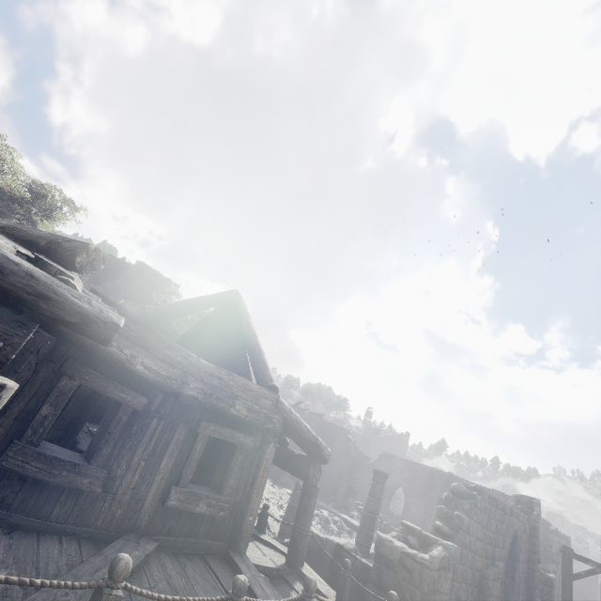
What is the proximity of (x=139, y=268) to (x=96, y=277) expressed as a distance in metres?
4.51

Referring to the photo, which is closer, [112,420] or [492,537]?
[112,420]

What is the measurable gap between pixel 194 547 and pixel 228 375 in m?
2.98

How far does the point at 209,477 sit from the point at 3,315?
5866 mm

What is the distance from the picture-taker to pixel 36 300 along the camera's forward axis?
8.13 ft

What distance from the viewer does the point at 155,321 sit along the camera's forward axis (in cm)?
774

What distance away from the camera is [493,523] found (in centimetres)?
1105

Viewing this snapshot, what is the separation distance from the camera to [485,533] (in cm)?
1052

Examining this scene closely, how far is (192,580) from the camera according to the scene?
14.9ft

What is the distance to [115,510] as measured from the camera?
461 cm

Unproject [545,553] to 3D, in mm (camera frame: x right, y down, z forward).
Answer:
(18812, 19462, 23109)

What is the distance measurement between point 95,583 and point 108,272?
32.2m

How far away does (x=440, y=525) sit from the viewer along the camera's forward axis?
29.1 feet

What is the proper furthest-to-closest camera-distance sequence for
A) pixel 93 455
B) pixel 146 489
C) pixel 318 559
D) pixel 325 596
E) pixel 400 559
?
pixel 318 559, pixel 400 559, pixel 325 596, pixel 146 489, pixel 93 455

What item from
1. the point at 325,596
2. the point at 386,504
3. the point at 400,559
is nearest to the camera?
the point at 325,596

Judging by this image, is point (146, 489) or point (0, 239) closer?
point (0, 239)

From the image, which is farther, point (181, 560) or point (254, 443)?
point (254, 443)

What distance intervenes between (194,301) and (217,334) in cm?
194

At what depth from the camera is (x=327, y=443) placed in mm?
32625

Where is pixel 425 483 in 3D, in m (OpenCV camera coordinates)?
(13.86, 20.19, 33.22)

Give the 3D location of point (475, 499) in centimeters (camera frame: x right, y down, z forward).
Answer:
(580, 658, 995)

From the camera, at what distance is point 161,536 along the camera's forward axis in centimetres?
498

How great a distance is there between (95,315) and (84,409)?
22.1 ft
